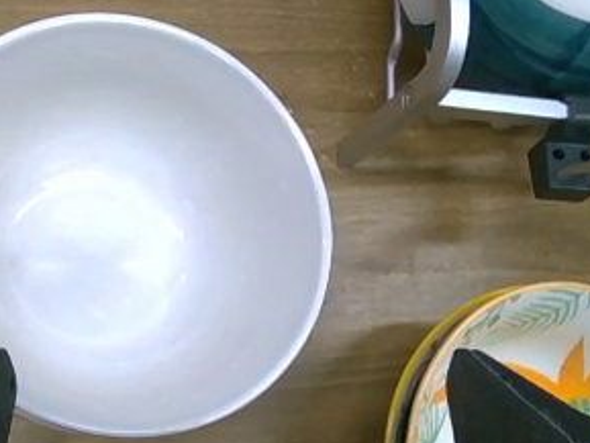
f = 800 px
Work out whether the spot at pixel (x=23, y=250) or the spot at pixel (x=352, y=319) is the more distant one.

The spot at pixel (x=352, y=319)

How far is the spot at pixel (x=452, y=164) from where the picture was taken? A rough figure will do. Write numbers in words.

Thirty-four centimetres

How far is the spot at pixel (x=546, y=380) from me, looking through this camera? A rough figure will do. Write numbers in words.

Thirty centimetres

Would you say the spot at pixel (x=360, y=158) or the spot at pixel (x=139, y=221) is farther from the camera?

The spot at pixel (x=360, y=158)

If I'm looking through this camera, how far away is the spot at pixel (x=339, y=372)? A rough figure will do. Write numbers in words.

Thirty-one centimetres

